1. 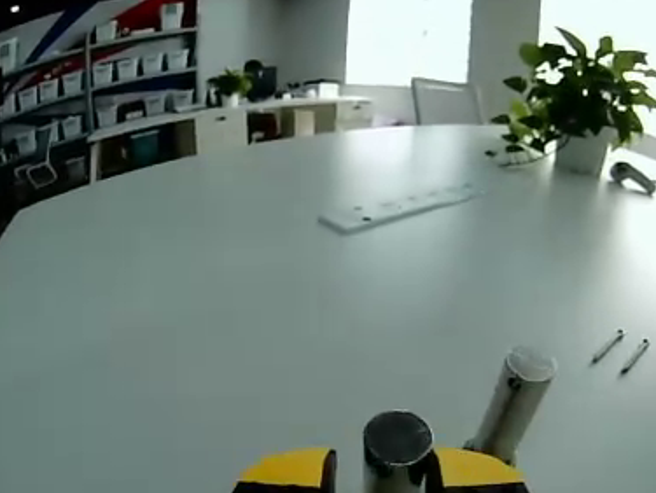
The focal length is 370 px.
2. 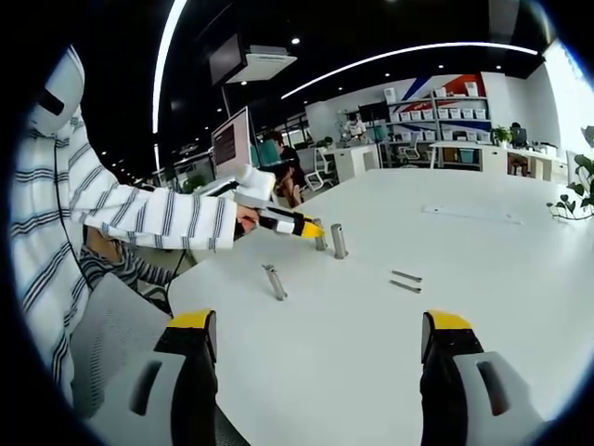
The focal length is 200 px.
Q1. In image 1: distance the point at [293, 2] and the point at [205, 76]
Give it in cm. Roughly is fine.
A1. roughly 159 cm

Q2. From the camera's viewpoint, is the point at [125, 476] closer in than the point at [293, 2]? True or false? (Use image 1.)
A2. true

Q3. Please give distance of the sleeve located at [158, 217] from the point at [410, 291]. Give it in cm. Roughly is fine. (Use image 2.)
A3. I'd say 42 cm.

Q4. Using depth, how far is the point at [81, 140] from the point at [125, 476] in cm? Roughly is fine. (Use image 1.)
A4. The distance is about 486 cm.

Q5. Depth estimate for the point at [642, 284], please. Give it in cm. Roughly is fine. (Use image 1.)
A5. Estimated at 27 cm.

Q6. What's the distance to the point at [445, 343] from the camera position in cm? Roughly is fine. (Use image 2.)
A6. The depth is 9 cm.

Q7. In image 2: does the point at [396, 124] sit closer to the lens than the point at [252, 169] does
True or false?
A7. false

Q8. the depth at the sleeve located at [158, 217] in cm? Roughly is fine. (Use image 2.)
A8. Depth: 26 cm.

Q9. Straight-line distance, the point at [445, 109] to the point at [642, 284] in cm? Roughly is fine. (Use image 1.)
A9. That's roughly 152 cm.

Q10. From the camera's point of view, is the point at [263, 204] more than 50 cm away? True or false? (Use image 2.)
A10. false

